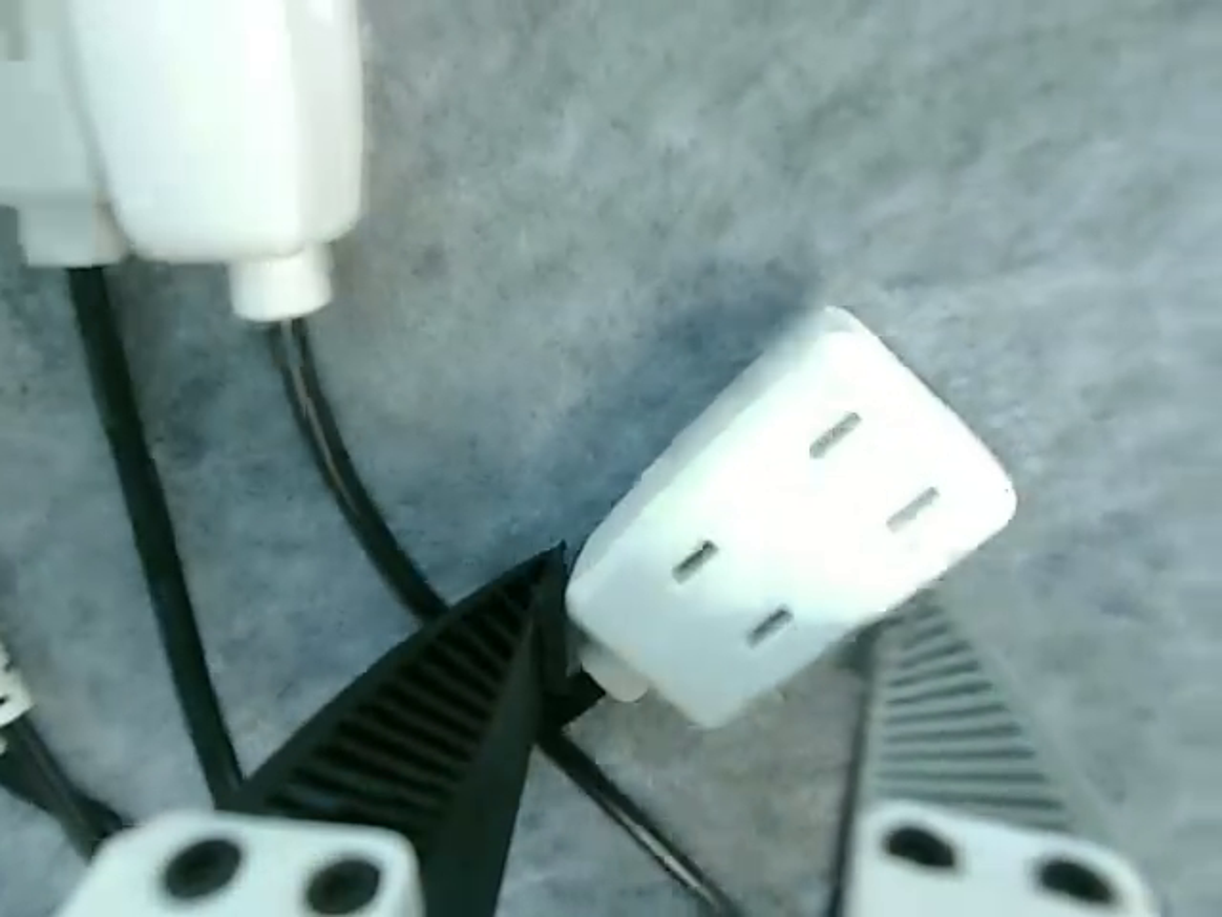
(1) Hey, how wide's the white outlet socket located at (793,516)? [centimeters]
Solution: Around 3.0 cm.
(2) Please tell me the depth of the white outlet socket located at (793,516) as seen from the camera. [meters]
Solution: Around 0.096 m.
